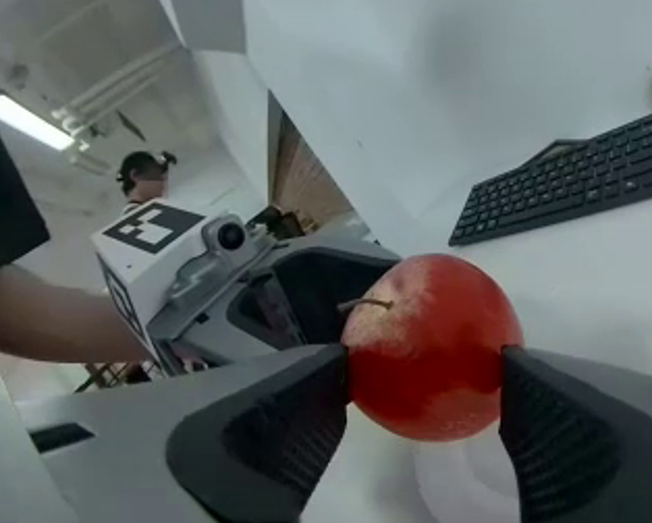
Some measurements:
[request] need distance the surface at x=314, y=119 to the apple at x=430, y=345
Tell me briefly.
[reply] About 82 cm apart.
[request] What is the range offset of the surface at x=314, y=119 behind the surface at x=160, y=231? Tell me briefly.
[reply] About 61 cm further away.
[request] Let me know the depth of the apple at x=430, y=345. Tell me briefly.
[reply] Maybe 11 cm.
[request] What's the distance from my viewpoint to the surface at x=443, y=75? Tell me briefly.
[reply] About 54 cm.
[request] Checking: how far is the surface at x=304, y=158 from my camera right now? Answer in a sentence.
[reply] It's 213 cm away.
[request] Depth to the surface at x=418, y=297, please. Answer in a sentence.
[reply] Its depth is about 12 cm.
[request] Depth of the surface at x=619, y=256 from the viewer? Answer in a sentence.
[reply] It's 18 cm away.
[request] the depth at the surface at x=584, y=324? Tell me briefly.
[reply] Depth: 18 cm.
